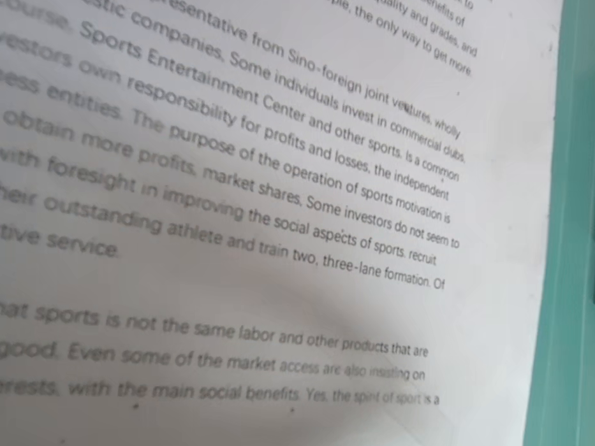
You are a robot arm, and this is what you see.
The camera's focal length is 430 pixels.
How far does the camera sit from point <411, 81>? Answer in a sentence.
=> Point <411, 81> has a depth from the camera of 0.124 meters.
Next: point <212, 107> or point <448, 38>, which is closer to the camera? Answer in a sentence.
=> From the camera's viewpoint, the closer of point <212, 107> and point <448, 38> is point <212, 107>.
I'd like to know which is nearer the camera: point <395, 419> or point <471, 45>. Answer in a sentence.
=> Between point <471, 45> and point <395, 419>, the nearer to the camera turns out to be point <395, 419>.
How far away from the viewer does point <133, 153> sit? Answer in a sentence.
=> The range from the camera to point <133, 153> is 0.097 meters.
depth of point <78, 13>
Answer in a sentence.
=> From the lens, point <78, 13> is about 0.096 meters away.
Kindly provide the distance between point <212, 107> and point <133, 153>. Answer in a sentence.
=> The 3D distance between point <212, 107> and point <133, 153> comes to 0.019 meters.
